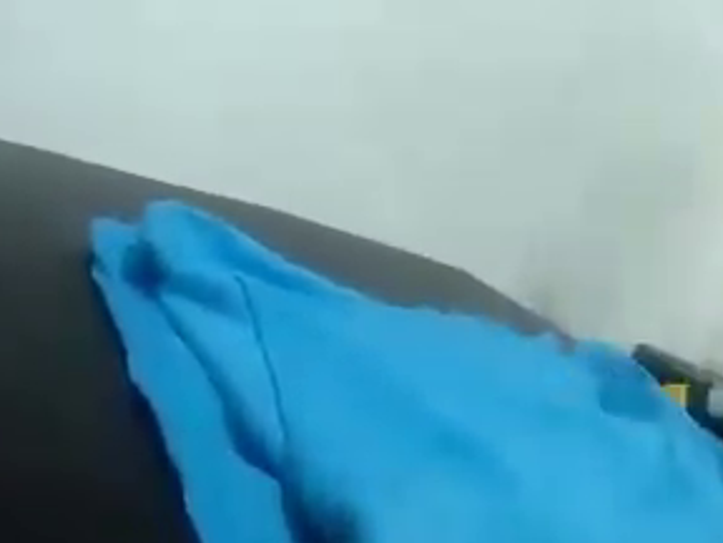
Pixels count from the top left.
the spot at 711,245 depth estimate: 1.253 m
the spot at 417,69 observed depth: 0.707 m
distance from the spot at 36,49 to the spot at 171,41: 0.159 m
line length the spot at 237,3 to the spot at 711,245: 1.328 m
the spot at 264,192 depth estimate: 0.682 m
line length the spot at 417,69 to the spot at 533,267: 0.451 m
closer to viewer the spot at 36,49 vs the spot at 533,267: The spot at 36,49
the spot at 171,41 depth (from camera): 0.550 m
